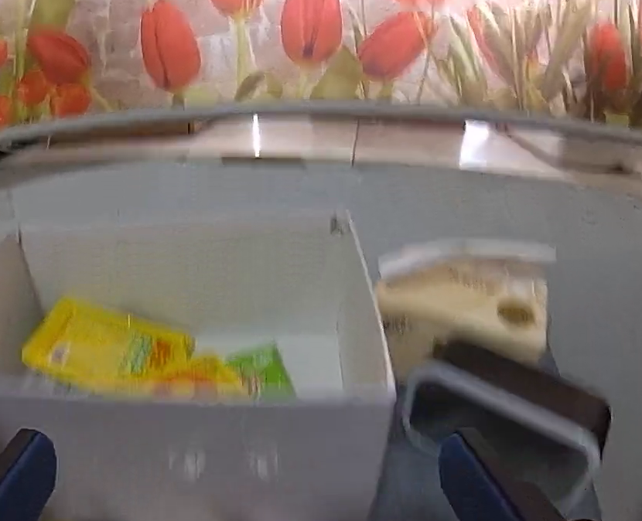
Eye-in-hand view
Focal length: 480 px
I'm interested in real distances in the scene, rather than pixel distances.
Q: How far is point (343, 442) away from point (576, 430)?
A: The direct distance between point (343, 442) and point (576, 430) works out to 14.4 cm.
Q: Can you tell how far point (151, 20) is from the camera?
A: The distance between the camera and point (151, 20) comes out to 41.7 cm.
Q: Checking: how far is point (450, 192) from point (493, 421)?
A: The estimated distance from point (493, 421) to point (450, 192) is 27.4 cm.
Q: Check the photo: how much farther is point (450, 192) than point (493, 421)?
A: Point (450, 192) is farther from the camera than point (493, 421) by 21.6 cm.
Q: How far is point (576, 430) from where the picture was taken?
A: From where the picture was taken, point (576, 430) is about 23.3 cm away.
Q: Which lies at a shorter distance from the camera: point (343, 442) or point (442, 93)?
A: Out of point (343, 442) and point (442, 93), closest to the camera is point (343, 442).
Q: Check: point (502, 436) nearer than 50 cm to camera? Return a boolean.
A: true
